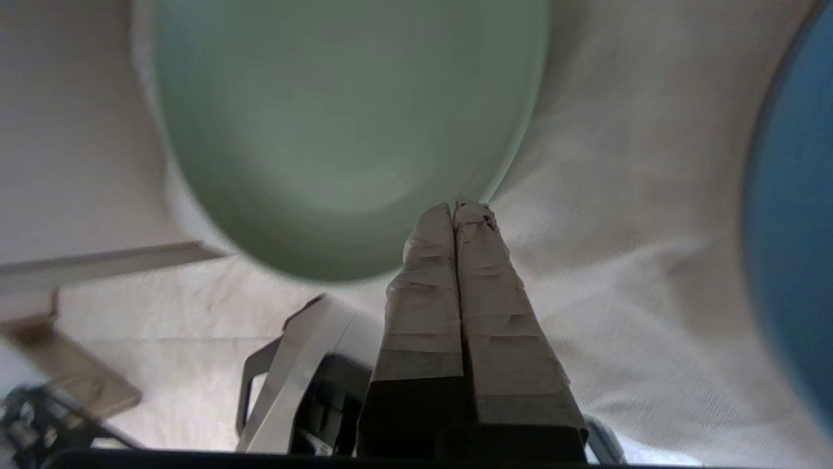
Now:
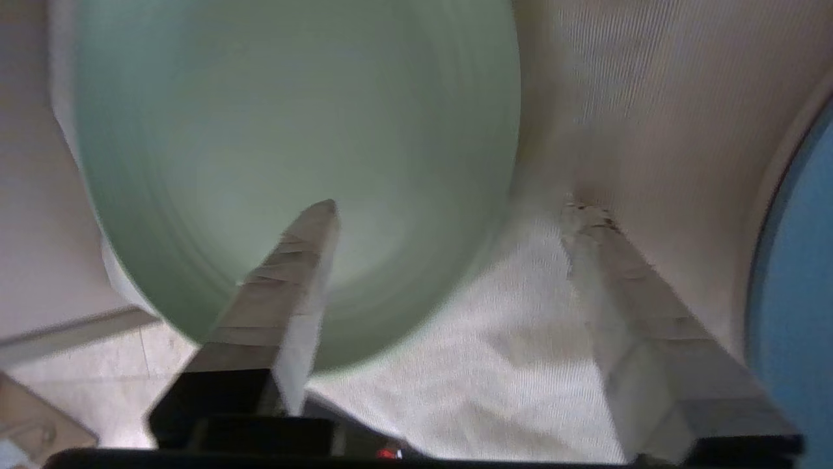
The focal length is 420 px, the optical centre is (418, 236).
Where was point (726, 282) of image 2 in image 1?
[732, 185]
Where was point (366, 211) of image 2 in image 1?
[408, 139]
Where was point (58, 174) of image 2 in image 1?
[132, 115]
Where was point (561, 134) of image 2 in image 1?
[587, 56]
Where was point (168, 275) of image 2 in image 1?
[226, 204]
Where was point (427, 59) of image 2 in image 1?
out of view
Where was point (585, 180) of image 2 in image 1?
[607, 98]
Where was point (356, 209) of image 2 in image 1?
[399, 138]
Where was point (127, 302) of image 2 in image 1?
[183, 240]
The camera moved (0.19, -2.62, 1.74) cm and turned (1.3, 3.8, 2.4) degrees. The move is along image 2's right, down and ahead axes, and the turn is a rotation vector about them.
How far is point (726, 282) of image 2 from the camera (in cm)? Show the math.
In image 1: (732, 185)
Lens distortion: small
With the camera's turn undone = (732, 185) rotated by (-1.3, -3.8, -2.4) degrees = (688, 185)
Disparity in y = 185 - 282 = -97 px
Pixels from centre = 185 - 236 = -51 px
Depth = (focal length * move down - pixels from centre * move ahead) / disparity = (420 * (-2.62) - (-51) * 1.74) / (-97) = (-1100.4 - (-88.74)) / (-97) = -1011.66 / (-97) = 10.4 cm
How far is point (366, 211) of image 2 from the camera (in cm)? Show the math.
In image 1: (408, 139)
Lens distortion: small
With the camera's turn undone = (408, 139) rotated by (-1.3, -3.8, -2.4) degrees = (376, 150)
Disparity in y = 150 - 211 = -61 px
Pixels from centre = 150 - 236 = -86 px
Depth = (focal length * move down - pixels from centre * move ahead) / disparity = (420 * (-2.62) - (-86) * 1.74) / (-61) = (-1100.4 - (-149.64)) / (-61) = -950.76 / (-61) = 15.6 cm
